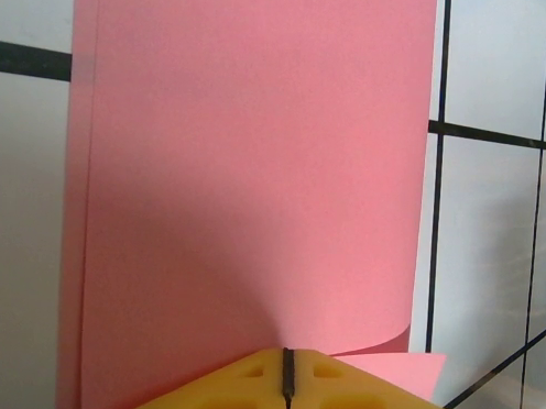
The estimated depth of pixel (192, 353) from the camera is 8.1 centimetres.
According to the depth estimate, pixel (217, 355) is 8.5 centimetres from the camera.
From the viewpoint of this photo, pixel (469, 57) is 14.6 centimetres away.
